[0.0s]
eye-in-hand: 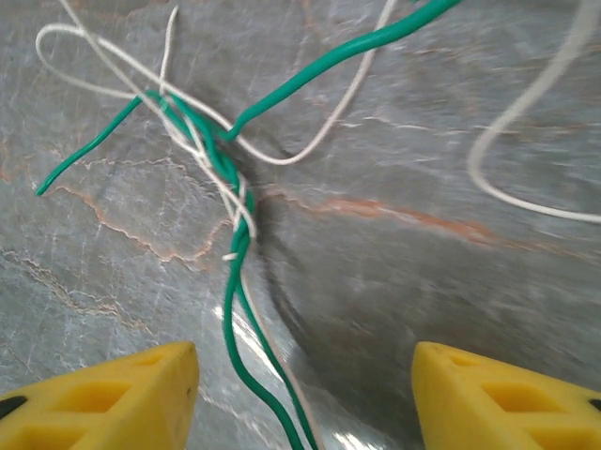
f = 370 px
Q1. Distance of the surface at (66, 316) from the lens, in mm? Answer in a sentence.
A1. From where the picture was taken, the surface at (66, 316) is about 166 millimeters away.

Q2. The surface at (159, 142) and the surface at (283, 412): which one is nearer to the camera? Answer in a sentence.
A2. Between the surface at (159, 142) and the surface at (283, 412), the one that comes first in depth is the surface at (283, 412).

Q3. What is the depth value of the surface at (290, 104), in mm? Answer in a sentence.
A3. Judging by eye, the surface at (290, 104) is 137 millimeters from the camera.

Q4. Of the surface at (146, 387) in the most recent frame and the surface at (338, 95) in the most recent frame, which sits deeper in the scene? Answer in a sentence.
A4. Measured from the camera, the farther of the surface at (146, 387) in the most recent frame and the surface at (338, 95) in the most recent frame is the surface at (338, 95) in the most recent frame.

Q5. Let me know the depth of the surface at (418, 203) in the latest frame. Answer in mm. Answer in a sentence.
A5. The surface at (418, 203) in the latest frame lies at roughly 115 millimeters from the camera.

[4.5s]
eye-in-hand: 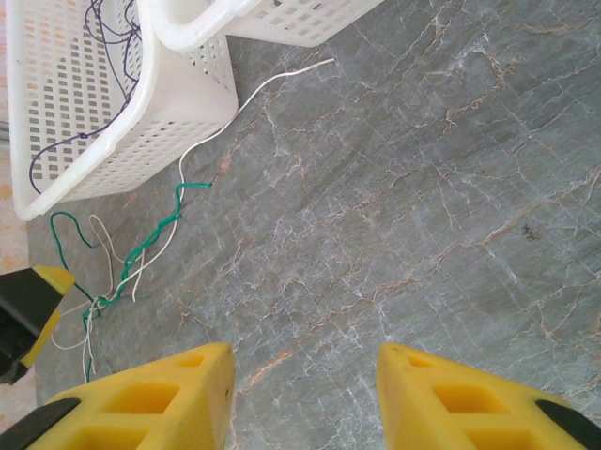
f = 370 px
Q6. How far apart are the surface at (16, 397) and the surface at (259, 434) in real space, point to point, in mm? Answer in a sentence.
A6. The estimated distance from the surface at (259, 434) to the surface at (16, 397) is 570 millimeters.

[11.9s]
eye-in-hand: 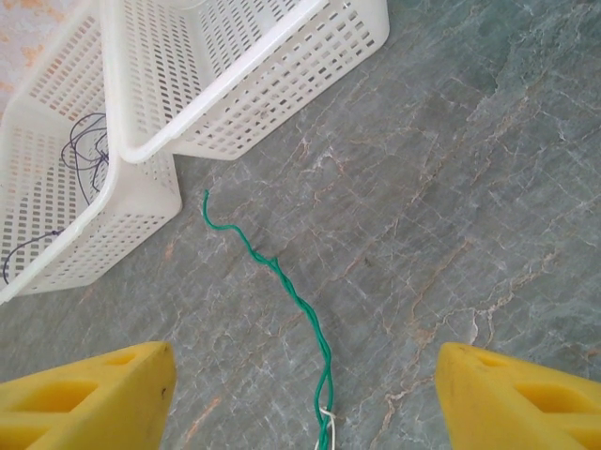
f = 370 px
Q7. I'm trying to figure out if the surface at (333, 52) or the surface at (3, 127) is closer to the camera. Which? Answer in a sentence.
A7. Between the surface at (333, 52) and the surface at (3, 127), the one that comes first in depth is the surface at (333, 52).

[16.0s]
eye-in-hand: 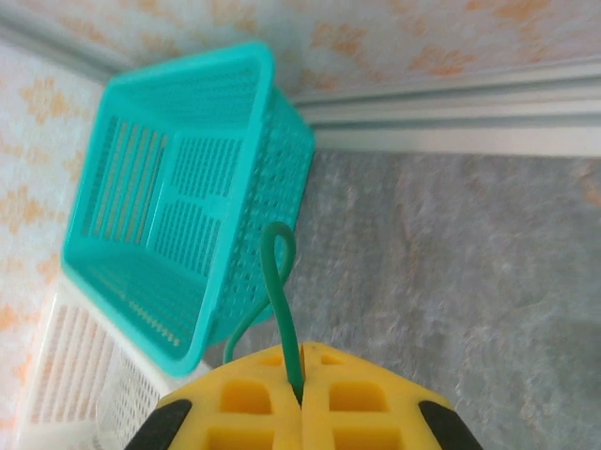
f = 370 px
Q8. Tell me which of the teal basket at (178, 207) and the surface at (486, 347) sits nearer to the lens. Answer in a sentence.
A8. Of the teal basket at (178, 207) and the surface at (486, 347), the camera is closer to the surface at (486, 347).

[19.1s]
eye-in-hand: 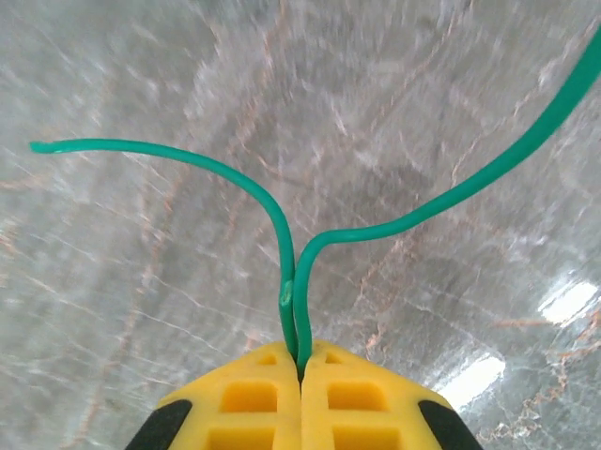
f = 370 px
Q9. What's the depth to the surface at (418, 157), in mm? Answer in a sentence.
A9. Relative to the camera, the surface at (418, 157) sits at a depth of 120 millimeters.

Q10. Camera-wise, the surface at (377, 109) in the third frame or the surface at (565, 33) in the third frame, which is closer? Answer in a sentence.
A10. Comparing the surface at (377, 109) in the third frame and the surface at (565, 33) in the third frame, the smaller distance from the camera belongs to the surface at (565, 33) in the third frame.

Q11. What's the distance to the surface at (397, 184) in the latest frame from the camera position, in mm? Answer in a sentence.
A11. The distance between the camera and the surface at (397, 184) in the latest frame comes out to 121 millimeters.

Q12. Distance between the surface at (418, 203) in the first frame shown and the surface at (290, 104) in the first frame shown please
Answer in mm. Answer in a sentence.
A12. As the crow flies, the surface at (418, 203) in the first frame shown to the surface at (290, 104) in the first frame shown is 60 millimeters.

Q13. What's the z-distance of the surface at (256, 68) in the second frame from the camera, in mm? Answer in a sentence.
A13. The surface at (256, 68) in the second frame is at a depth of 303 millimeters.

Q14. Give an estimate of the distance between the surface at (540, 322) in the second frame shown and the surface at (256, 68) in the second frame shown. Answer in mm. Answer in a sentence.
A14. The distance separating the surface at (540, 322) in the second frame shown and the surface at (256, 68) in the second frame shown is roughly 266 millimeters.

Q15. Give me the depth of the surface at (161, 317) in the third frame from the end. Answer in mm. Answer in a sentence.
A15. The surface at (161, 317) in the third frame from the end is at a depth of 382 millimeters.

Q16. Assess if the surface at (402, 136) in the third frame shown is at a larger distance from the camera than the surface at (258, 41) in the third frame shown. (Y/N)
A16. Y

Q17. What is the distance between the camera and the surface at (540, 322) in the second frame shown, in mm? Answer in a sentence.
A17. Relative to the camera, the surface at (540, 322) in the second frame shown sits at a depth of 174 millimeters.

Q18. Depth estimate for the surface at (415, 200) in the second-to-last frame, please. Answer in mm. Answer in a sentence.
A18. The surface at (415, 200) in the second-to-last frame is at a depth of 282 millimeters.

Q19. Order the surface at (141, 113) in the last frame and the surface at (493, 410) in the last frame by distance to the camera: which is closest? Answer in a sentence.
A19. Between the surface at (141, 113) in the last frame and the surface at (493, 410) in the last frame, the one more in the foreground is the surface at (493, 410) in the last frame.

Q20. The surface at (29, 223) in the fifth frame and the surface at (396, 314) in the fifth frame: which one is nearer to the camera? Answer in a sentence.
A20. Of the two, the surface at (29, 223) in the fifth frame and the surface at (396, 314) in the fifth frame, the one nearest the camera is the surface at (396, 314) in the fifth frame.

